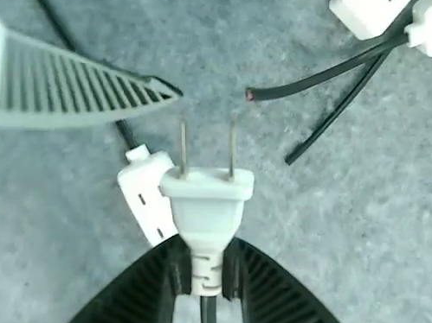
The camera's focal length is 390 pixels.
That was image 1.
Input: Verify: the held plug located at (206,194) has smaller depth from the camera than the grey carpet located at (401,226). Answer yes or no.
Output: Yes.
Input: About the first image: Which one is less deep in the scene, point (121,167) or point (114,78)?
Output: point (114,78)
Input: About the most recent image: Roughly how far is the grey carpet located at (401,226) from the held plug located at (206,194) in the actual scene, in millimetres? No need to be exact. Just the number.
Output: 182
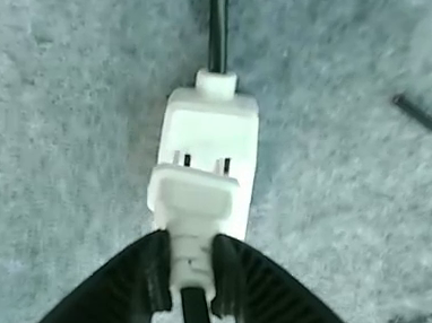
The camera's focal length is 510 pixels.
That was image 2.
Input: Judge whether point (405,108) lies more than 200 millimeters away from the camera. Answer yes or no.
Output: No.
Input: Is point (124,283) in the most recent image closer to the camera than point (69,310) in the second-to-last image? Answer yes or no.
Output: Yes.
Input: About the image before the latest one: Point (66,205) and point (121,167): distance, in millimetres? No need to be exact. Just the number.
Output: 38
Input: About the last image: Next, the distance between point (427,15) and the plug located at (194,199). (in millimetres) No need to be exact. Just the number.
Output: 86
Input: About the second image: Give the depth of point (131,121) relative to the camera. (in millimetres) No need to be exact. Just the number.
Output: 166
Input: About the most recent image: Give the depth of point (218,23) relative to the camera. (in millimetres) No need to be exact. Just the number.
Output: 146
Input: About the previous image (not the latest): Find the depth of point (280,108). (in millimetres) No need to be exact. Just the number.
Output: 220
